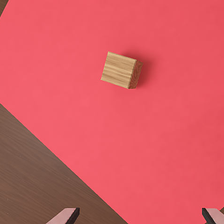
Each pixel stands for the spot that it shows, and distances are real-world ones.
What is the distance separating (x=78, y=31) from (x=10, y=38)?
9.5 cm

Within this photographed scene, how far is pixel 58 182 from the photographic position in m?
0.28

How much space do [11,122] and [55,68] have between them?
10.1cm

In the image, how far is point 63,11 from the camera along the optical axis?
0.24 meters

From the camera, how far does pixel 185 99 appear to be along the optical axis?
0.667 feet

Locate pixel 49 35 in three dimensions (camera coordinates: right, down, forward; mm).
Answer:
(-72, -91, 254)

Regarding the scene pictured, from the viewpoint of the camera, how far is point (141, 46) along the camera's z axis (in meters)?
0.21

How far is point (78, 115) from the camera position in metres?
0.25

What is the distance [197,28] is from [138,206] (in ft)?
0.68

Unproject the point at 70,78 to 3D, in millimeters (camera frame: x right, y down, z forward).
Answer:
(-47, -41, 251)

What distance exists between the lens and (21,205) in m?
0.31

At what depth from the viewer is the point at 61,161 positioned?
0.897 feet

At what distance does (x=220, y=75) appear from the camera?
0.615 ft
